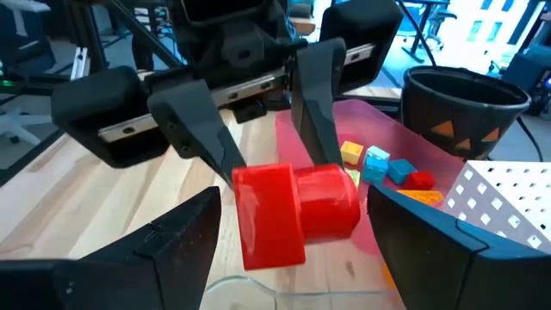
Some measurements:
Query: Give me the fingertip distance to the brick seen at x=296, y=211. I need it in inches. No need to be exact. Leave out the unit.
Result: 1
